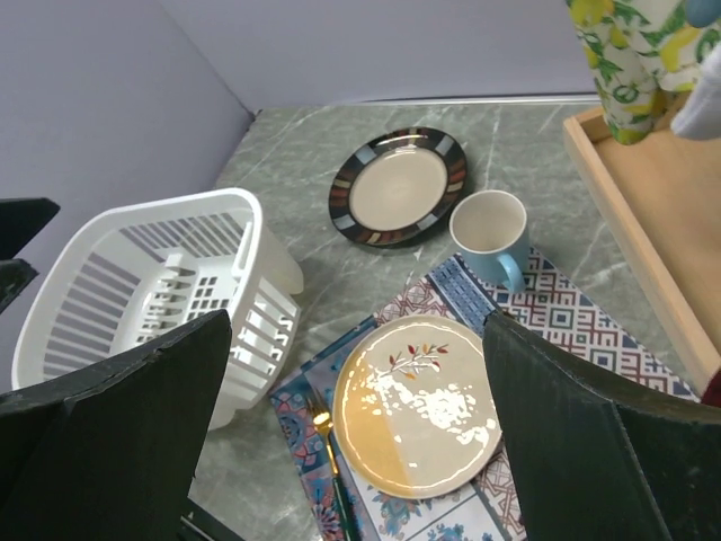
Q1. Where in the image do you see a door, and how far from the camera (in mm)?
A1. Not visible.

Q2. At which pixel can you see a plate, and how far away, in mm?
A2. (415, 397), 517 mm

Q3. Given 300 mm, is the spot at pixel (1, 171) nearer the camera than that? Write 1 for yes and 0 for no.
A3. 0

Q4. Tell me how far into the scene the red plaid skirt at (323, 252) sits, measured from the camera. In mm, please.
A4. Not found.

